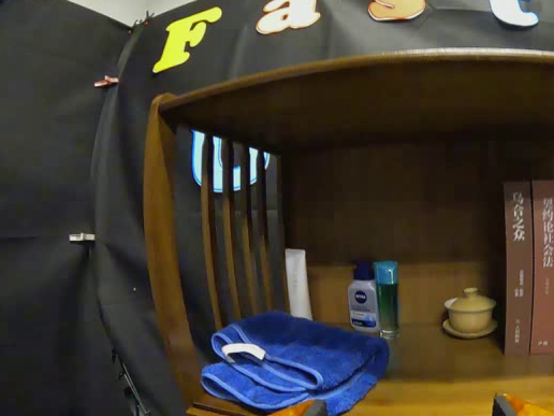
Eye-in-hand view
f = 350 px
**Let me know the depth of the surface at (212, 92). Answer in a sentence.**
It's 34.0 centimetres away.

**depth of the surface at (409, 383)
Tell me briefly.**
34.0 centimetres.

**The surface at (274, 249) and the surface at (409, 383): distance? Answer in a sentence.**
My estimate is 35.5 centimetres.

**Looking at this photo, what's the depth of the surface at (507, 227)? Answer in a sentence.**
The depth is 37.4 centimetres.

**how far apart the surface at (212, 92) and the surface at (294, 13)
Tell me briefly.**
Best guess: 107.4 centimetres.

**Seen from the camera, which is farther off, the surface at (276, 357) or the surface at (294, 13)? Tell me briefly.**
The surface at (294, 13), by depth.

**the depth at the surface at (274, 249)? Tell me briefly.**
Roughly 62.6 centimetres from the viewpoint.

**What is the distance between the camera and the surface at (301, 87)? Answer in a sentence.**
It's roughly 32.7 centimetres from the lens.

